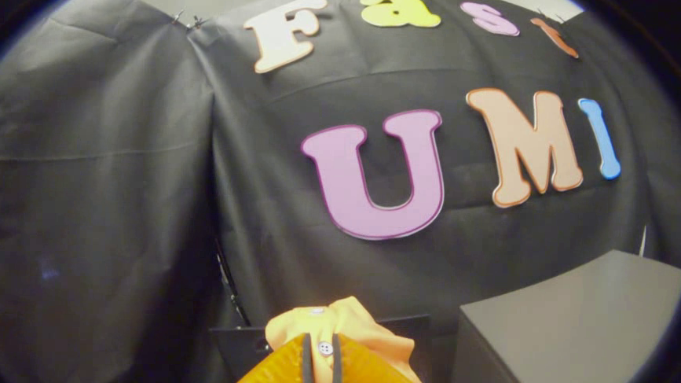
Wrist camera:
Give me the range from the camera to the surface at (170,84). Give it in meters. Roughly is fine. approx. 0.44 meters
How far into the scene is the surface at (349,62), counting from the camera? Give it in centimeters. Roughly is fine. approx. 55 centimeters
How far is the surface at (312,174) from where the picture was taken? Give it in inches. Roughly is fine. approx. 23 inches
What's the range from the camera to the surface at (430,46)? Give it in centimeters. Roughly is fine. approx. 53 centimeters
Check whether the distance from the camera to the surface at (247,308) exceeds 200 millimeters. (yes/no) yes
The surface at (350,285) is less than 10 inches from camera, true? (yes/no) no
